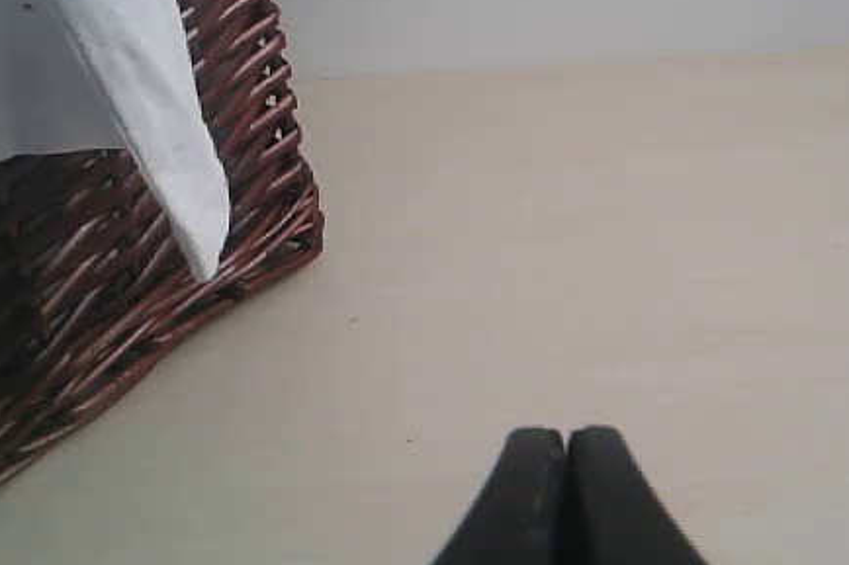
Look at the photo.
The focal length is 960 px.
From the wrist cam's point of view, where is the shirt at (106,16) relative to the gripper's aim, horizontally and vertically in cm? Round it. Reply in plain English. Depth aside, aligning with the shirt at (106,16) needs a move of 12 cm to the left and 3 cm up.
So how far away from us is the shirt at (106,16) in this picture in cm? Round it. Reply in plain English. Measured from the camera, the shirt at (106,16) is 26 cm away.
